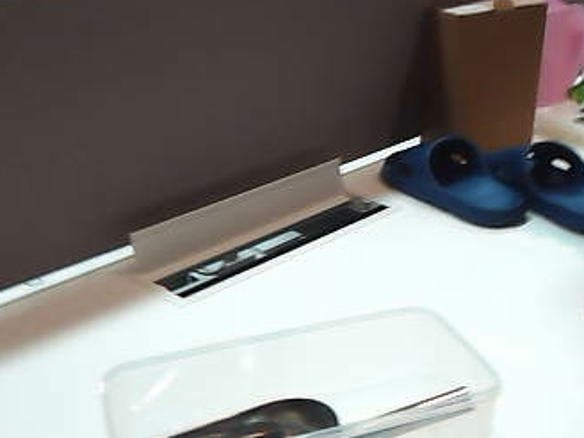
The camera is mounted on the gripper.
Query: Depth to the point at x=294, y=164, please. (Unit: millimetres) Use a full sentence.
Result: The point at x=294, y=164 appears at a camera distance of 1168 millimetres.
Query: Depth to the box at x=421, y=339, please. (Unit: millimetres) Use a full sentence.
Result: The box at x=421, y=339 appears at a camera distance of 690 millimetres.
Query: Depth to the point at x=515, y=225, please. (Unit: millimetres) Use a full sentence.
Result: The point at x=515, y=225 appears at a camera distance of 1071 millimetres.
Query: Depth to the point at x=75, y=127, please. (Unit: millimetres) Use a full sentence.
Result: The point at x=75, y=127 appears at a camera distance of 898 millimetres.
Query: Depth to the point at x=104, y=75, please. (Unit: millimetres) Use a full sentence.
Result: The point at x=104, y=75 appears at a camera distance of 904 millimetres.
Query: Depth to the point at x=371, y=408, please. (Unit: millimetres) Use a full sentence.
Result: The point at x=371, y=408 appears at a camera distance of 721 millimetres.
